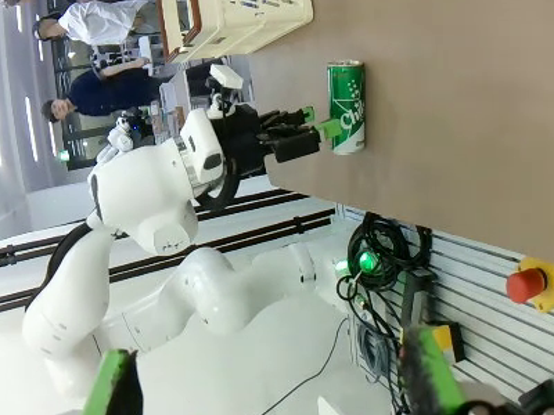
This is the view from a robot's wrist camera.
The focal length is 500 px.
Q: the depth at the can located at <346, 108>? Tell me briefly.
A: It's roughly 71.0 cm from the lens.
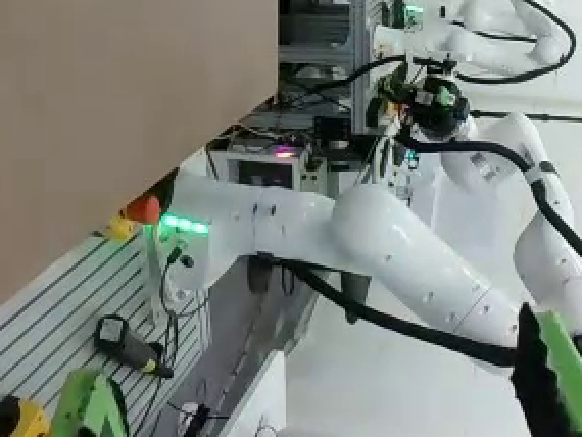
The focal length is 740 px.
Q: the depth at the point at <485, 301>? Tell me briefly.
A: It's roughly 105.7 cm from the lens.
